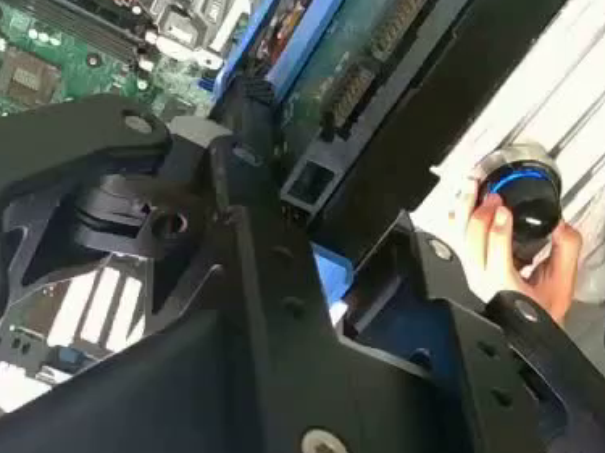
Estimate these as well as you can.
For this photo, is the spot at 429,4 or the spot at pixel 420,392 closer to the camera?
Answer:
The spot at pixel 420,392.
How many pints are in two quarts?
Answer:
Four pints.
farther from camera: the spot at pixel 325,142 or the spot at pixel 226,282?
Answer:
The spot at pixel 325,142.
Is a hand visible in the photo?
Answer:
Yes, a hand is visible on the right side.
between the spot at pixel 176,308 and the spot at pixel 546,52 which is further from camera
Answer:
The spot at pixel 546,52.
Give me the direct distance from the spot at pixel 420,392 to the spot at 429,4. Answer in m.
Answer:
0.069 metres.
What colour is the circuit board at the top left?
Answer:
The circuit board is green.
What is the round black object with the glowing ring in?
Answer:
A person's hand.
